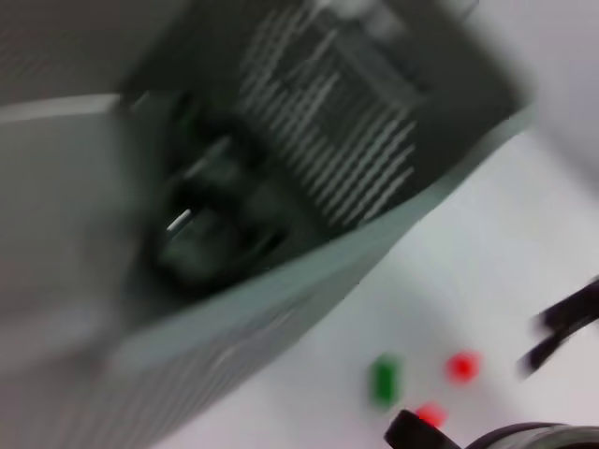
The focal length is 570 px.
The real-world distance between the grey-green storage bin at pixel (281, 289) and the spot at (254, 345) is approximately 3 inches.
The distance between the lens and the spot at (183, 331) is 7 inches.
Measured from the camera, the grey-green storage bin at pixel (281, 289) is 8 inches away.
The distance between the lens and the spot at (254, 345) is 11 inches.
